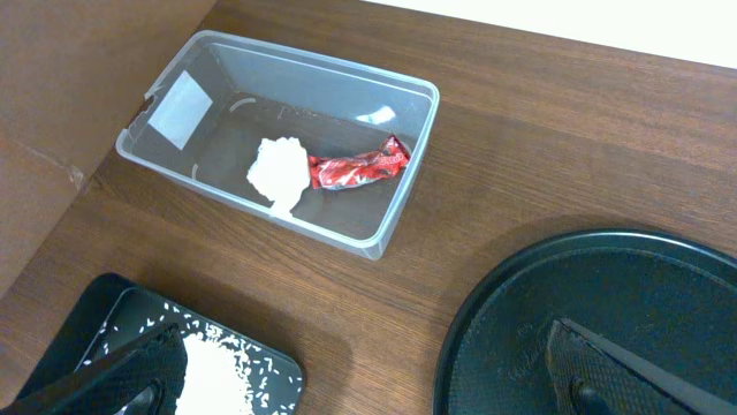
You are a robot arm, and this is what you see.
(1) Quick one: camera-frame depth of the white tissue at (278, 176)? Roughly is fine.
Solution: 44 cm.
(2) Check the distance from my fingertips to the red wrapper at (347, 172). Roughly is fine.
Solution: 35 cm.
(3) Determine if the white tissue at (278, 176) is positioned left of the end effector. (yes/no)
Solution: Yes.
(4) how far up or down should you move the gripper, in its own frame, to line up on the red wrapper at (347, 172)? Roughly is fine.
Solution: Down 8 cm.
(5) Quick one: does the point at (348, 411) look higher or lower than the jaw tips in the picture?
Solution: Lower.
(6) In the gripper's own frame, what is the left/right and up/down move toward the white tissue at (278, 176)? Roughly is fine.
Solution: Left 11 cm / down 9 cm.
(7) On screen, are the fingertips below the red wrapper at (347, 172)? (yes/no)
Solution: Yes.
